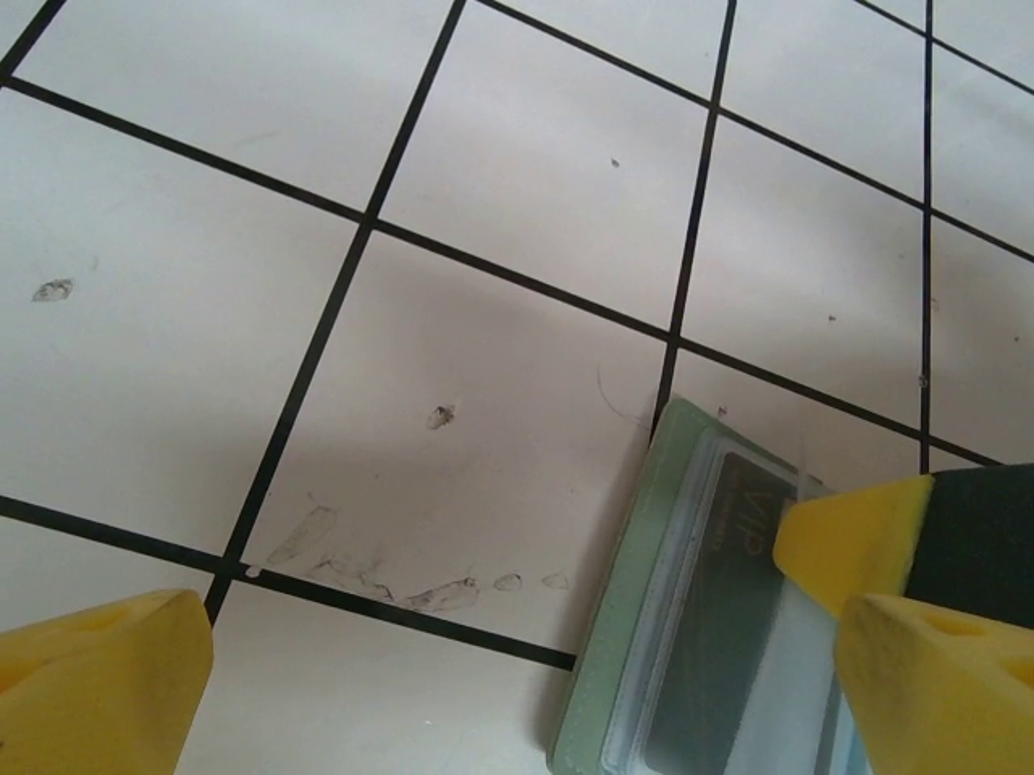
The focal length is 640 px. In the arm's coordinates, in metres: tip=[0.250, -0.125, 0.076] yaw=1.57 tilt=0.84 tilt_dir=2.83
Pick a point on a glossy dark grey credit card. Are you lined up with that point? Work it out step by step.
Glossy dark grey credit card: pixel (727, 617)
Spot straight below the gripper: (430, 616)
Offset right in the picture ≈ 0.083 m
Offset up in the picture ≈ -0.001 m
Picture right, in the arm's axes = (cos(yaw), sin(yaw)) = (cos(1.57), sin(1.57)) = (0.001, 1.000)
Picture up, in the arm's axes = (-sin(yaw), cos(yaw)) = (-1.000, 0.001)
Move = offset right × picture right + offset up × picture up = 0.083 × (0.001, 1.000) + (-0.001) × (-1.000, 0.001) = (0.001, 0.083) m
Target = tip + move = (0.250, -0.125) + (0.001, 0.083) = (0.251, -0.042) m
Distance to move = √(0.001² + 0.083²) = 0.083 m
Lined up (within 0.02 m)? 0.083 ≥ 0.02, so no
